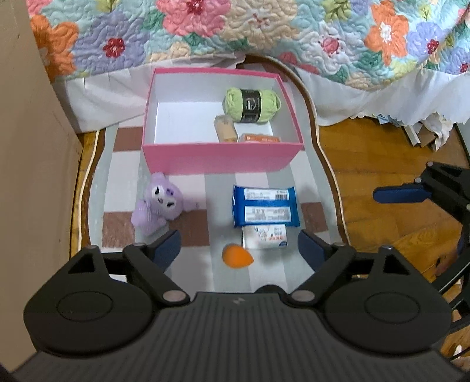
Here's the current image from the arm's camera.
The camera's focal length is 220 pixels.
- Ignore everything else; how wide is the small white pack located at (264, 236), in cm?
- about 4.3 centimeters
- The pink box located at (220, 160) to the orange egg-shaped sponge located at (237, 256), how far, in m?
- about 0.169 meters
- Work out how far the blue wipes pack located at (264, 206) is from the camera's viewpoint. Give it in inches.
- about 16.2 inches
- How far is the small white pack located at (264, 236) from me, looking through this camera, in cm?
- about 37.8 centimeters
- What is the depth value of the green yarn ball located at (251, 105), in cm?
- about 45.5 centimeters
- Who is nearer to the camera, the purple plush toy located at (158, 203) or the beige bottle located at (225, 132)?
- the purple plush toy
